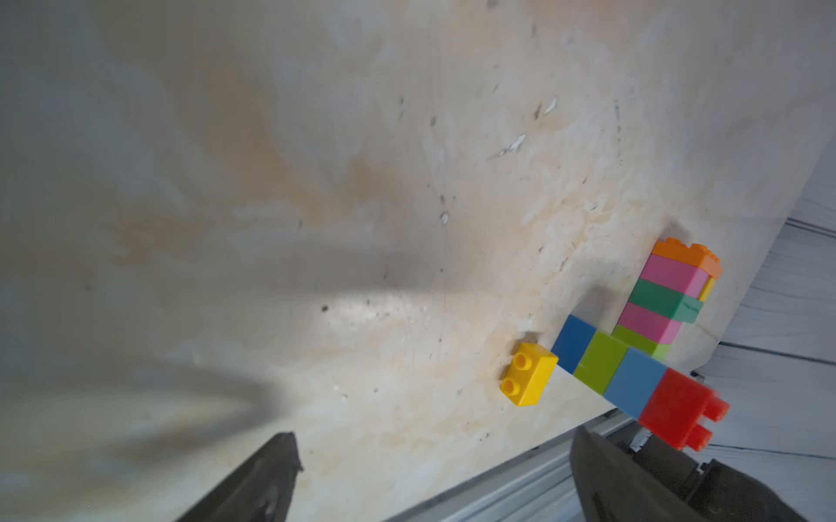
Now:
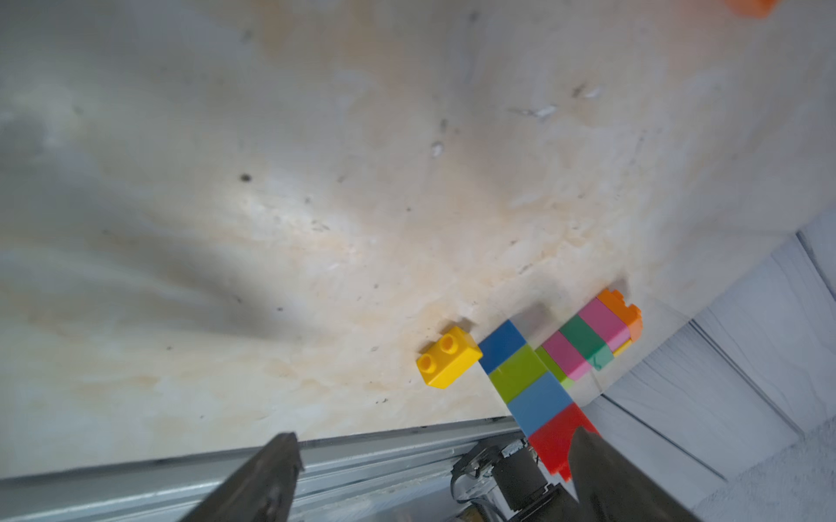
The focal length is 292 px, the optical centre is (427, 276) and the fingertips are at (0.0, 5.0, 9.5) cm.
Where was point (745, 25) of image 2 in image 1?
out of view
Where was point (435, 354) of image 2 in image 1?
[513, 375]
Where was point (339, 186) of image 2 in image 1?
[386, 281]
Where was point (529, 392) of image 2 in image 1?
[619, 376]
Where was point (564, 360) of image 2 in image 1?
[647, 328]
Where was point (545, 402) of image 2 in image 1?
[640, 379]
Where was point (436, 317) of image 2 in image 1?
[501, 343]
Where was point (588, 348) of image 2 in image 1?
[667, 306]
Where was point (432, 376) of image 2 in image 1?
[520, 396]
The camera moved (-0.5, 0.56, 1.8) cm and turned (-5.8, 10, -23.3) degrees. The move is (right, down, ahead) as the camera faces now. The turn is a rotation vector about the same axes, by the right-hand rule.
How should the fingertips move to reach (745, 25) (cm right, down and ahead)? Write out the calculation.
Same point in image 1: out of view, so can't triangulate
Depth by eye ~ 11.7 cm
Right of the camera ~ 12.7 cm
Down from the camera ~ -9.5 cm
Offset = (right, down, depth) - fingertips = (12.7, -9.5, 11.7) - (0.0, 5.0, 9.5) = (12.7, -14.5, 2.2) cm
Between the fingers? no
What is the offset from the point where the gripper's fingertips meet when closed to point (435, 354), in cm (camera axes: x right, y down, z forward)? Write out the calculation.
Same point in image 1: (513, 375)
Lens distortion: small, but non-square pixels can throw off triangulation
Depth by eye ~ 16.1 cm
Right of the camera ~ 0.4 cm
Down from the camera ~ 4.0 cm
Offset = (right, down, depth) - fingertips = (0.4, 4.0, 16.1) - (0.0, 5.0, 9.5) = (0.4, -1.0, 6.6) cm
Between the fingers? no
